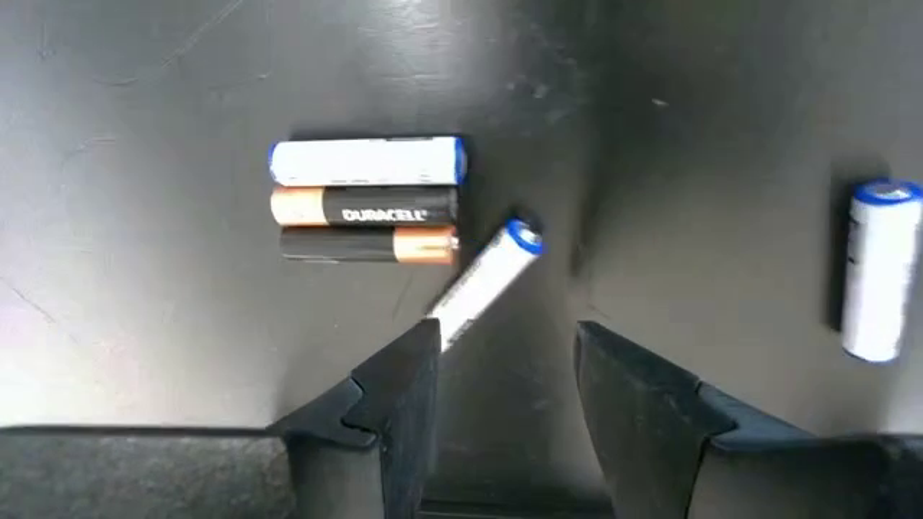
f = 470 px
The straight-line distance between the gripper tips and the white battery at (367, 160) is 2.1 inches.
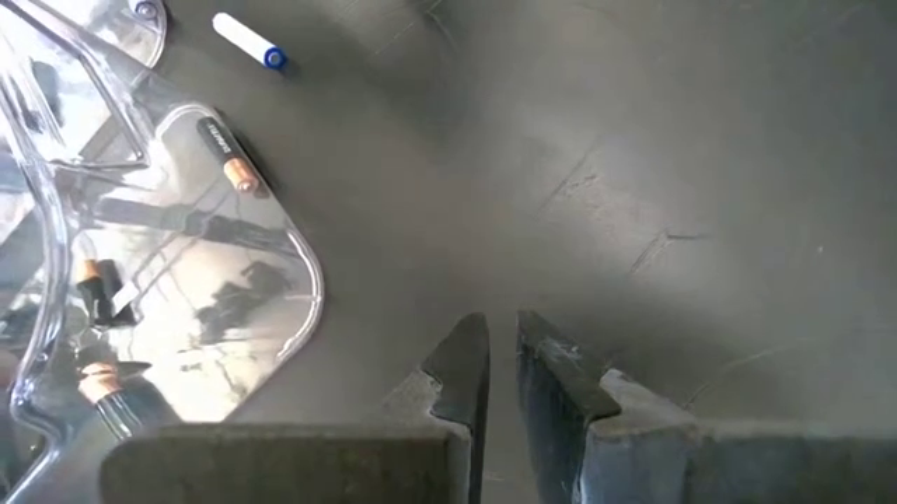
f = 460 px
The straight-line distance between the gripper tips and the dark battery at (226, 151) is 6.7 inches.
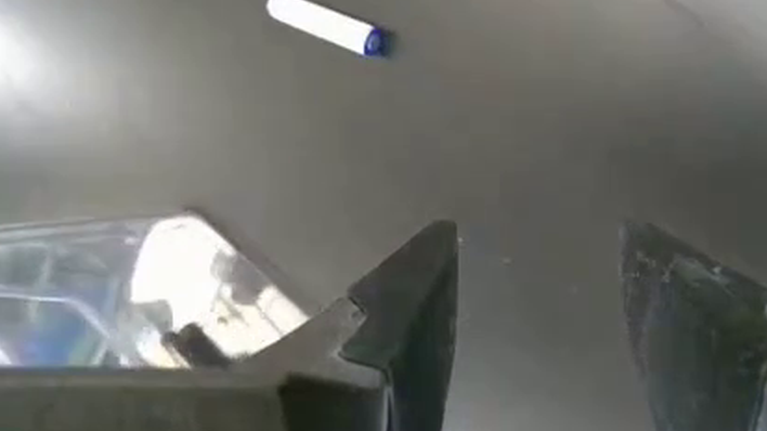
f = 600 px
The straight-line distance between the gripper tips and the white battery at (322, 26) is 5.1 inches.
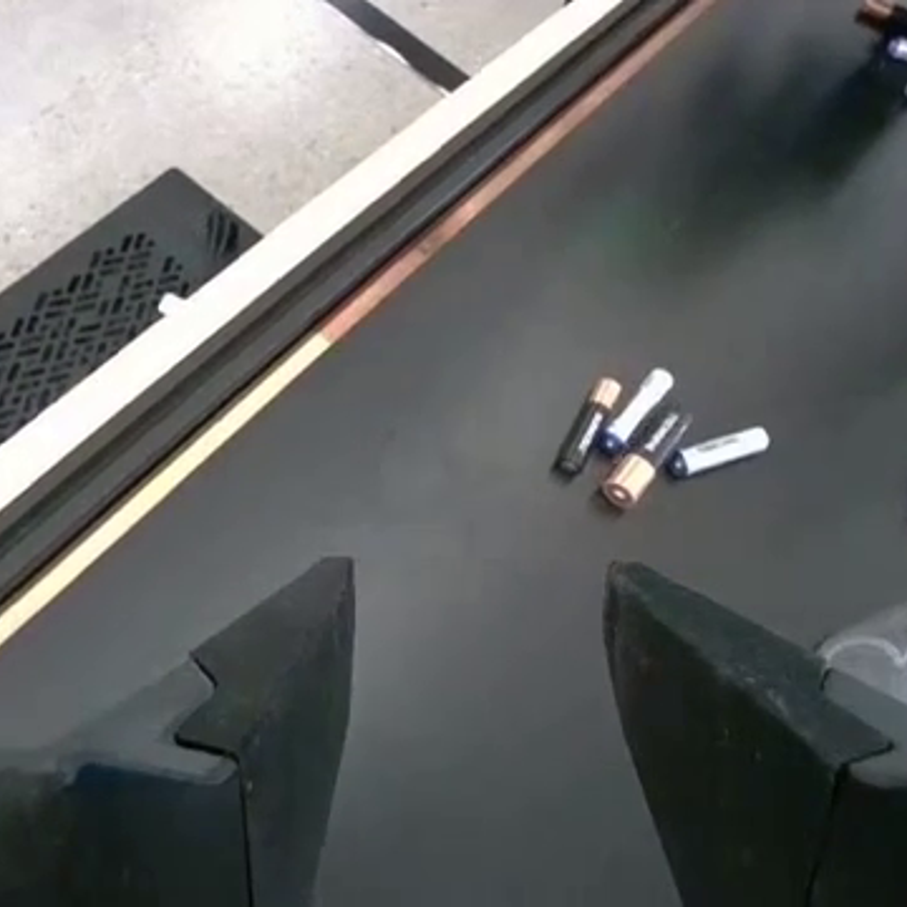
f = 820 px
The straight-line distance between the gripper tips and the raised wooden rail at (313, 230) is 9.8 inches.
